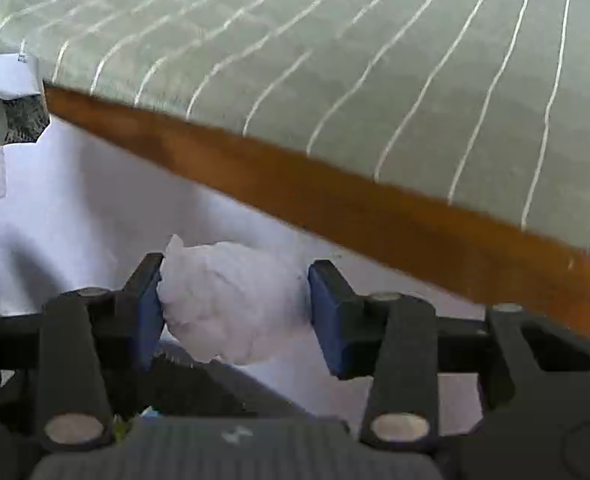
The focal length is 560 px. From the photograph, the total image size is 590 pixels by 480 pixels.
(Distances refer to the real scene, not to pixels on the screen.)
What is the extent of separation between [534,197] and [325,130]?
0.087 m

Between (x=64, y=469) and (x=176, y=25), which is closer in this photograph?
(x=64, y=469)

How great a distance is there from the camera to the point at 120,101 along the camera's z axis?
251 mm

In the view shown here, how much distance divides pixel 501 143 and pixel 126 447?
0.659ft

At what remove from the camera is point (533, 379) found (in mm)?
70

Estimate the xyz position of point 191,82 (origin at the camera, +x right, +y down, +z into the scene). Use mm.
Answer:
(-46, -70, 241)

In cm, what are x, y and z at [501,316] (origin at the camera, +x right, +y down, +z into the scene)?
(3.5, 1.4, 9.0)

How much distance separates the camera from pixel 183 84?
9.49 inches

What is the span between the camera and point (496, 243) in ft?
0.661

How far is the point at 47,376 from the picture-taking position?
6.8 centimetres

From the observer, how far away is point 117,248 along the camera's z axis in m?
0.445

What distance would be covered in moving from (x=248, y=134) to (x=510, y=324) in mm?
161

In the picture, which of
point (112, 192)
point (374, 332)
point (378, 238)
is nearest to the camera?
point (374, 332)

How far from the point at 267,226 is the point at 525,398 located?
0.261 m

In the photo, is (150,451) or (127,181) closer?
(150,451)

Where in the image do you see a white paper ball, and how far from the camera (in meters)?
(231, 301), 0.123 meters

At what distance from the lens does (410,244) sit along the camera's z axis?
0.244 metres

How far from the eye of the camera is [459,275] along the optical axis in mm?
246
